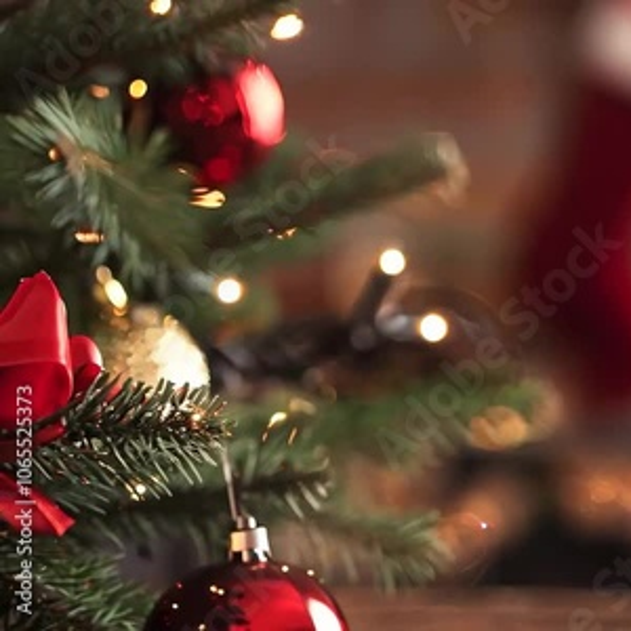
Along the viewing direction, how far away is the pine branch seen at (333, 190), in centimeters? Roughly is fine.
It's about 127 cm away.
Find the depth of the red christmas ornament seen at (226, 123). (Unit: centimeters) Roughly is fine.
124 cm from the camera.
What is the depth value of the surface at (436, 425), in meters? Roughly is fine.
Estimated at 1.32 m.
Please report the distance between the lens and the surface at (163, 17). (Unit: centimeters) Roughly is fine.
Close to 121 cm.
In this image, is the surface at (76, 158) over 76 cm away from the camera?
yes
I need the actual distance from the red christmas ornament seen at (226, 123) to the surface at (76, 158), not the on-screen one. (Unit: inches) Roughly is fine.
Just about 6 in.
